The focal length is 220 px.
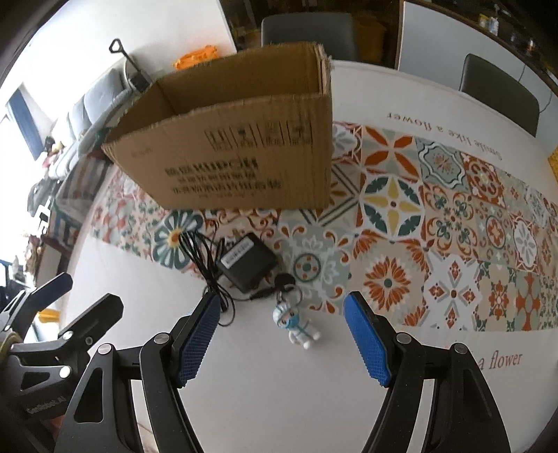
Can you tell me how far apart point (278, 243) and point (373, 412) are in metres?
0.224

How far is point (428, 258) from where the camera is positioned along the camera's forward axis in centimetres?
20.9

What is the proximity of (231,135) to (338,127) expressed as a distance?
224 millimetres

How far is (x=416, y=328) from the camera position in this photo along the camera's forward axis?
0.605 ft

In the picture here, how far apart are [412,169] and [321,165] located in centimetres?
17.5

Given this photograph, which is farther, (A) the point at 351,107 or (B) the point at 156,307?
(A) the point at 351,107

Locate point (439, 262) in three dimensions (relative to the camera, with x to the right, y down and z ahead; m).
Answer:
(0.186, 0.027, 0.204)

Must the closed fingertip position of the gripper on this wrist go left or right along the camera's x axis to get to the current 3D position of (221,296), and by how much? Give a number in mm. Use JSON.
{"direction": "left", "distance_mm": 68}

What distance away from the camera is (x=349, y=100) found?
33.2 centimetres

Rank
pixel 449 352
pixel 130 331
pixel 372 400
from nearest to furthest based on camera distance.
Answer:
pixel 449 352 → pixel 372 400 → pixel 130 331

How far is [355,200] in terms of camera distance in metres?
0.251

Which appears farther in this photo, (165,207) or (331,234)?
(165,207)

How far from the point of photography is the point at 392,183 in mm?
252

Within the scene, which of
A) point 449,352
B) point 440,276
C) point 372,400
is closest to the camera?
point 449,352

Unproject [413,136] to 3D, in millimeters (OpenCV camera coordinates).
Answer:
(217, -172, 278)

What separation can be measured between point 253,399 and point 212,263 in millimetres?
159

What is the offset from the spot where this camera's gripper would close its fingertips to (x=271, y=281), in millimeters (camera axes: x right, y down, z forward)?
(-13, 9, 102)

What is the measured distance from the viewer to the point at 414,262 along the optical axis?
21.1 centimetres

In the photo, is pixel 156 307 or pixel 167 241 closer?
pixel 156 307

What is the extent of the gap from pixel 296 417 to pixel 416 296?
18.5 centimetres

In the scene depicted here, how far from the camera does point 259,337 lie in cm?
21.0

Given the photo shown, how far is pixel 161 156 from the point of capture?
0.175m

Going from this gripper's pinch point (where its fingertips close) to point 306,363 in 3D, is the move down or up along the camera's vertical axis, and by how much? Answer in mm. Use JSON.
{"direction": "down", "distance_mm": 90}

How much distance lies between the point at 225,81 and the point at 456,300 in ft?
1.310

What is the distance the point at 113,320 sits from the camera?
9.6 centimetres

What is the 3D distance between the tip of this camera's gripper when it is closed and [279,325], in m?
0.079

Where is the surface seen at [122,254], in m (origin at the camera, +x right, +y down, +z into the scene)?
(-0.266, 0.025, 0.284)
